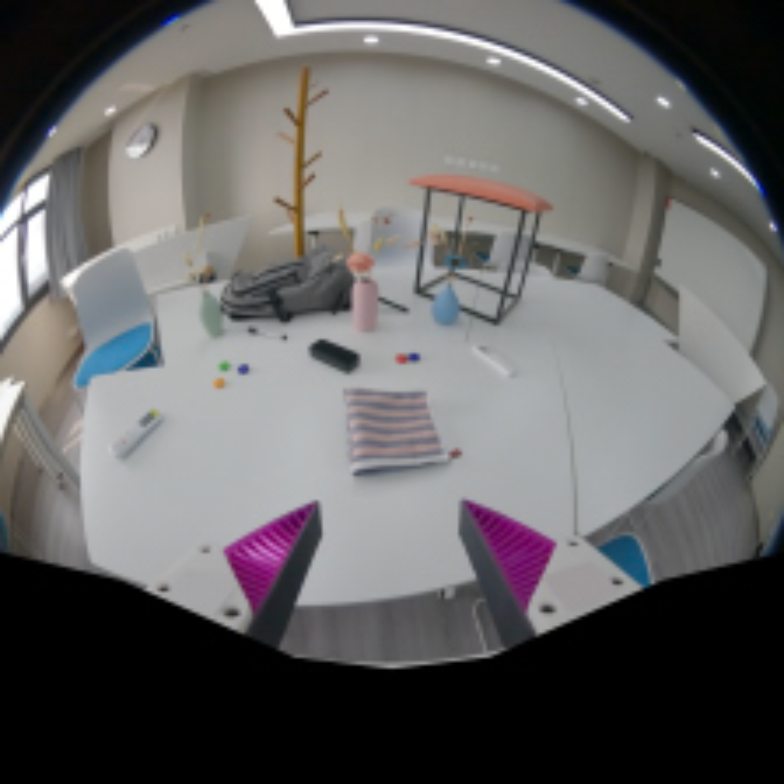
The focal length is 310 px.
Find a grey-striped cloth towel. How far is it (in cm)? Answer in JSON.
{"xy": [386, 432], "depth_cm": 58.4}
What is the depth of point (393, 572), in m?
0.396
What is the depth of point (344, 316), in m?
0.960
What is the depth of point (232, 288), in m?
0.872
